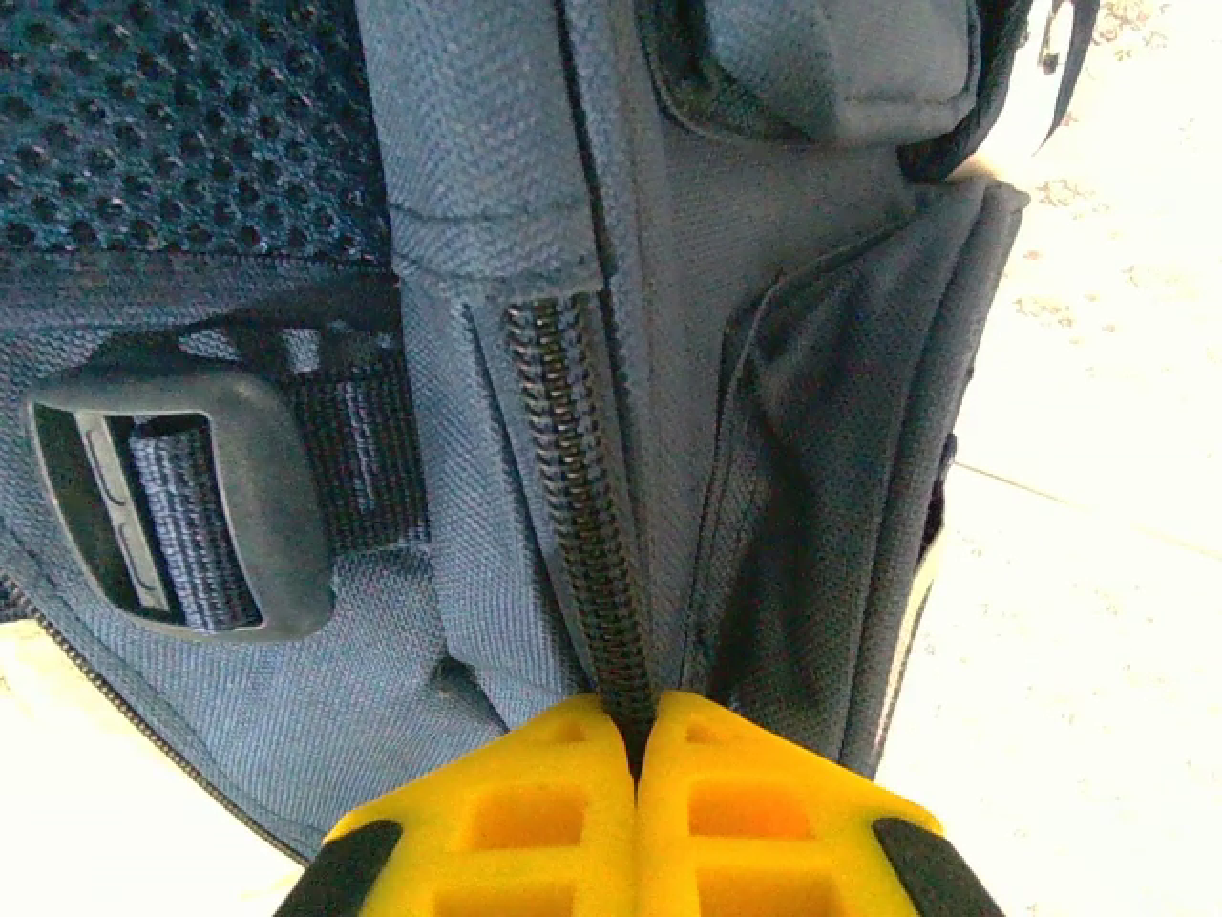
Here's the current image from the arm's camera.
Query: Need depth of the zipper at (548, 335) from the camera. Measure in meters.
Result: About 0.072m.
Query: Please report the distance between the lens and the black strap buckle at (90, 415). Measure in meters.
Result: About 0.078m.
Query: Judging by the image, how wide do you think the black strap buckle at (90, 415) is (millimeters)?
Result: About 28mm.
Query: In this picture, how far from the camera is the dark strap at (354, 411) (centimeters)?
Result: About 8.6cm.
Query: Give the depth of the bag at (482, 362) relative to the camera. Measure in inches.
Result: About 2.9in.
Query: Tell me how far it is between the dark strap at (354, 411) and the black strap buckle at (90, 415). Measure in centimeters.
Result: About 2.6cm.
